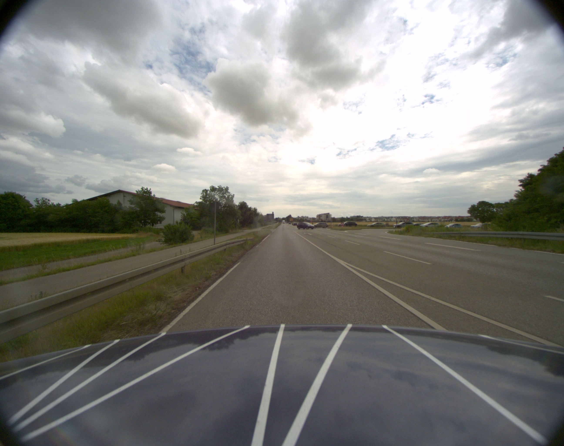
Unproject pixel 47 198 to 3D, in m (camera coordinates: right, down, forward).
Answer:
(-71.91, -8.04, 60.46)

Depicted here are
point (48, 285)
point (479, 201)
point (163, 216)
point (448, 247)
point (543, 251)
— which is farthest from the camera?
point (479, 201)

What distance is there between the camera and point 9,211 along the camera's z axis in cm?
3572

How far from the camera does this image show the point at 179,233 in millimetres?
17864

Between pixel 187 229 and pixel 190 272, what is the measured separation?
1390cm

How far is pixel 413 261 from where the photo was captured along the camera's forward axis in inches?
309

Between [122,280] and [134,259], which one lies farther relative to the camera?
[134,259]

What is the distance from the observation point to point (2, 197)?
35.6m

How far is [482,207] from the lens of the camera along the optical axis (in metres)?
59.9

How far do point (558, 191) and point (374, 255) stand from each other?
22.3 meters

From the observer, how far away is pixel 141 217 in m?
36.8

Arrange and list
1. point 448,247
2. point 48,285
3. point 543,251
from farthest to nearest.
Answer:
point 448,247 → point 543,251 → point 48,285

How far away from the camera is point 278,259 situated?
906 centimetres

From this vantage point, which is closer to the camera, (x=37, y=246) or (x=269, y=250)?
(x=269, y=250)

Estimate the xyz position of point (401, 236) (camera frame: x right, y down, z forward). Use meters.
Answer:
(11.69, 1.12, 19.52)

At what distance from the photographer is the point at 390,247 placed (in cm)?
1197

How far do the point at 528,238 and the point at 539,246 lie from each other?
1608mm

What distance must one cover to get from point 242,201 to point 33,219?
41883 mm

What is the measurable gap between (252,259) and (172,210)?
48.7m

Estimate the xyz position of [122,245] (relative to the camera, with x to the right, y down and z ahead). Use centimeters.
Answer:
(-1681, 211, 2069)

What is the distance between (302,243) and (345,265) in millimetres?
8145

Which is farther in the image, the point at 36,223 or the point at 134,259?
the point at 36,223

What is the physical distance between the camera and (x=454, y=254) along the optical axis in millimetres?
9117
